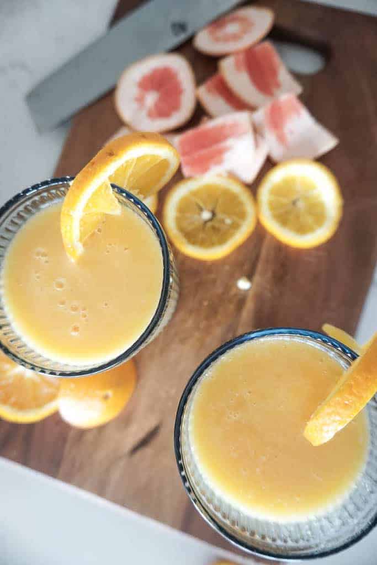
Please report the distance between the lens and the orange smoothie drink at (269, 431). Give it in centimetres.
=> 32.5
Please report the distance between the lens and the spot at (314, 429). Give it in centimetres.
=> 30.7
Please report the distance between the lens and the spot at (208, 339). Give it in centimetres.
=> 36.8
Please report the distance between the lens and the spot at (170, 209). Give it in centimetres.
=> 37.3
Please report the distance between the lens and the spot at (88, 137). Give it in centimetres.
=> 38.8
